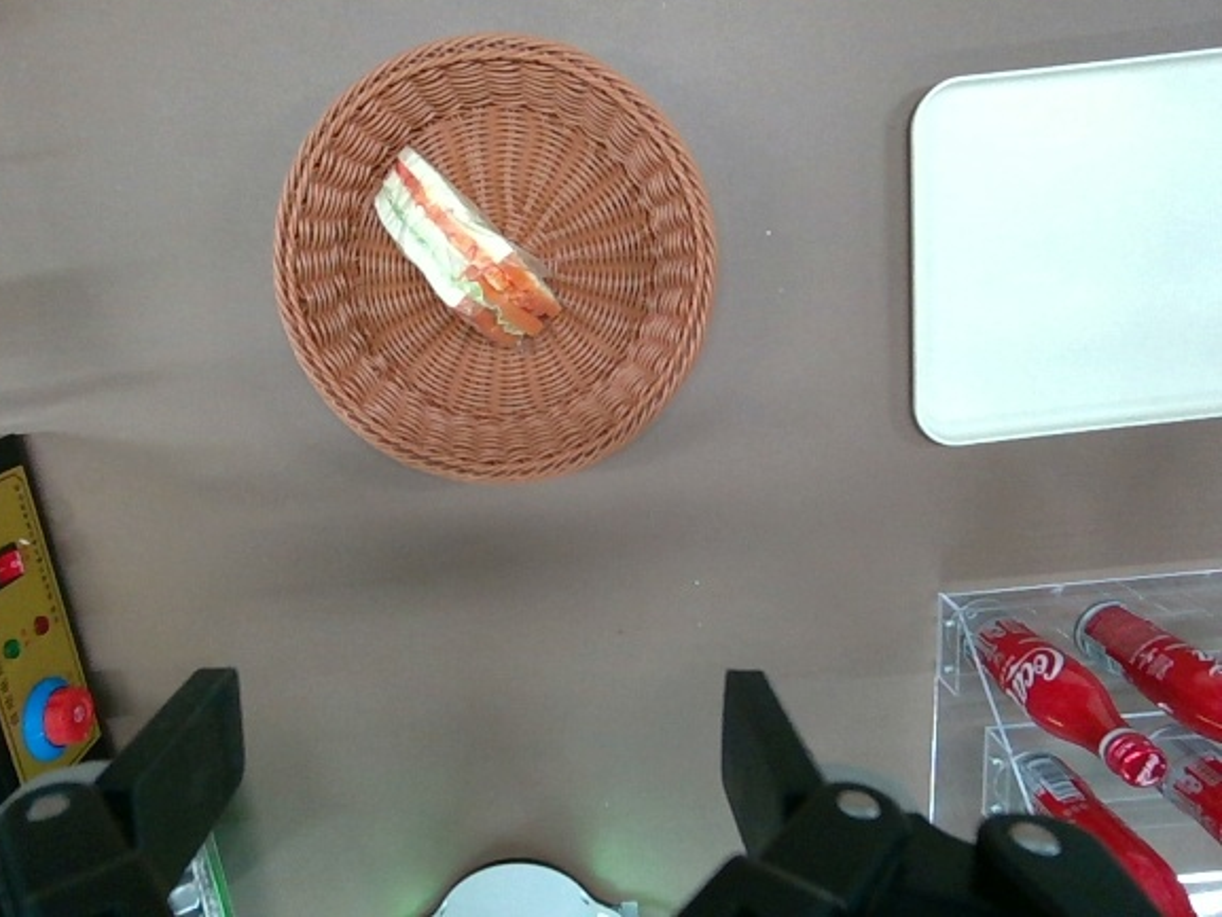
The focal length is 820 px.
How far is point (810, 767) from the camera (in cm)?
11.6
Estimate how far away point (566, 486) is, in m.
0.632
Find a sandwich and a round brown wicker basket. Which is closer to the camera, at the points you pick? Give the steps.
Sandwich: at (464, 248), depth ≈ 48.1 cm
Round brown wicker basket: at (596, 375), depth ≈ 59.9 cm
Comparison: 48.1 < 59.9
Closer to the camera: sandwich
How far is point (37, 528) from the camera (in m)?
0.613
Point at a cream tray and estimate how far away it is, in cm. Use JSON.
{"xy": [1074, 240], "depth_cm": 59.3}
